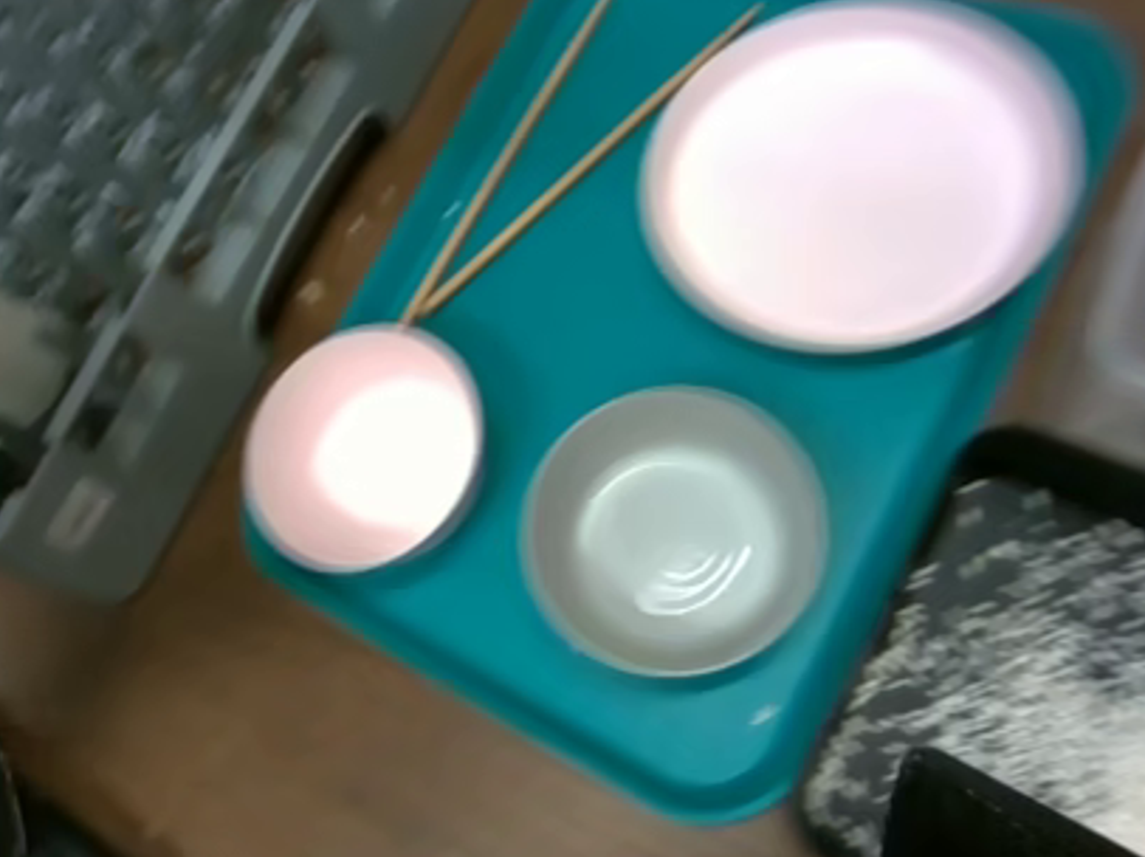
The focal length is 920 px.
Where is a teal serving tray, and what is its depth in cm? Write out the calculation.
Position in the image: (571, 325)
Edge pixels: (447, 308), (908, 552)
Span in the image = √((908 - 447)² + (552 - 308)²) = 522 px
Physical span ≈ 25.4 cm
Depth = focal length · physical span / span in the image = 920 · 25.4 / 522 = 44.8 cm
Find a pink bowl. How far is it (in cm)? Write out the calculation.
Position in the image: (362, 438)
Edge pixels: (362, 328), (362, 568)
Span in the image = 568 - 328 = 240 px
Physical span ≈ 11.8 cm
Depth = focal length · physical span / span in the image = 920 · 11.8 / 240 = 45.2 cm
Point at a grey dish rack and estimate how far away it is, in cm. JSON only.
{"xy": [119, 108], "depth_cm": 61.6}
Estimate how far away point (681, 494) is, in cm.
41.7
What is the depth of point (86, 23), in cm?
63.5
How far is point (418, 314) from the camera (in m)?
0.499
